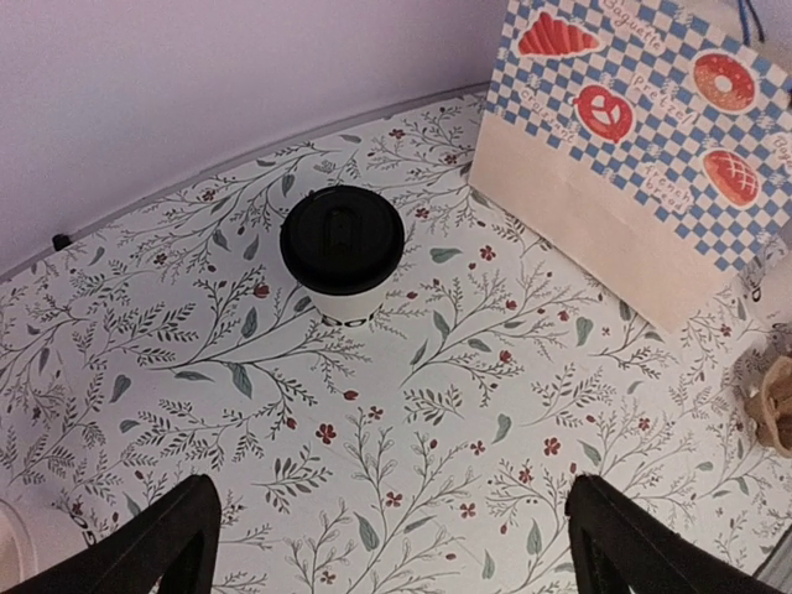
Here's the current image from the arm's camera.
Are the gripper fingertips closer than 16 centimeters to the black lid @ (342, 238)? No.
